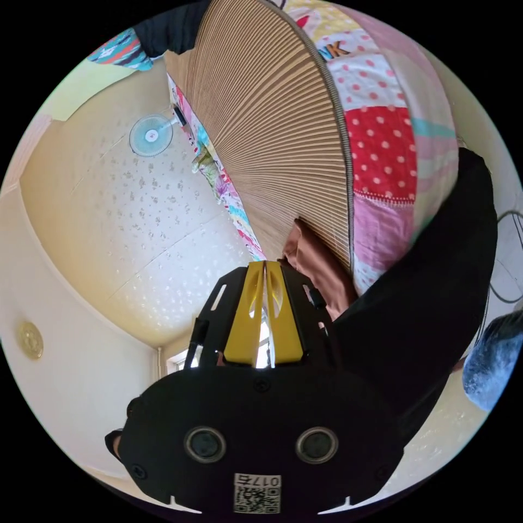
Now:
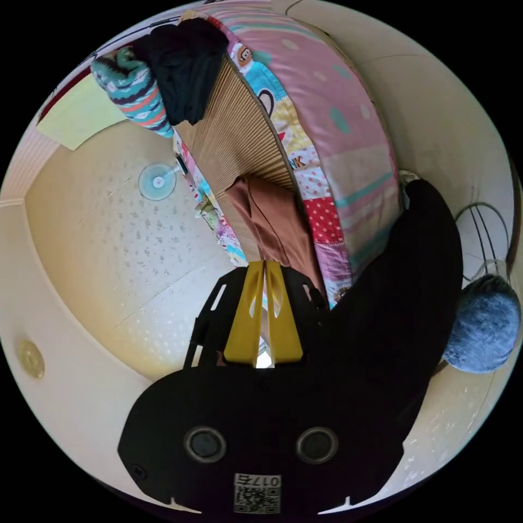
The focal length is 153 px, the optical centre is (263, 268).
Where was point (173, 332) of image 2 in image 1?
[171, 298]
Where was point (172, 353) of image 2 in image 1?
[171, 319]
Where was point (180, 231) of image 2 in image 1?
[177, 190]
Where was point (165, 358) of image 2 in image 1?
[164, 324]
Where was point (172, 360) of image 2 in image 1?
[171, 326]
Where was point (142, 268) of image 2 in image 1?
[137, 232]
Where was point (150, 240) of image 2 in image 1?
[144, 201]
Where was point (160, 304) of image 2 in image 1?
[157, 269]
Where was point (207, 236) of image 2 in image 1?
[207, 195]
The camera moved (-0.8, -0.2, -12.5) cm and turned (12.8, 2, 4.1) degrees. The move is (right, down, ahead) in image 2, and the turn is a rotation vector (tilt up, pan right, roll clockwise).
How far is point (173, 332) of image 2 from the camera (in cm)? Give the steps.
Same point in image 1: (171, 298)
Lens distortion: too large to triangulate
Estimated depth ≈ 138.0 cm
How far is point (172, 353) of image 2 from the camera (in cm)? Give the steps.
Same point in image 1: (171, 319)
Lens distortion: too large to triangulate
Estimated depth ≈ 144.5 cm
